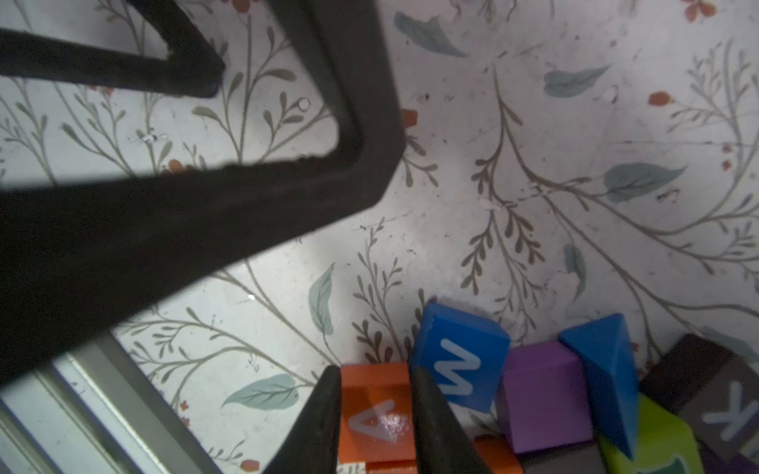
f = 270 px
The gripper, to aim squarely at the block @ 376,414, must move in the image down.
